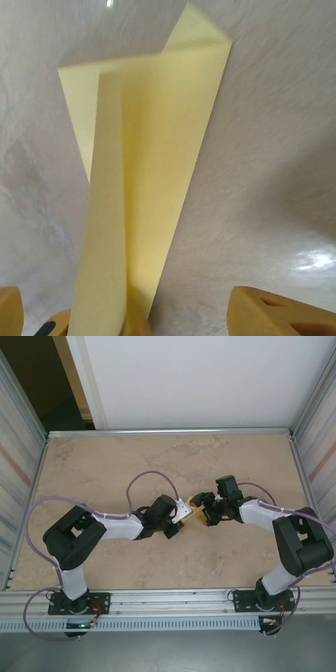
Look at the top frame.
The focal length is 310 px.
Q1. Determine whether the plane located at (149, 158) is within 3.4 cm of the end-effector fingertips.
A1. No.

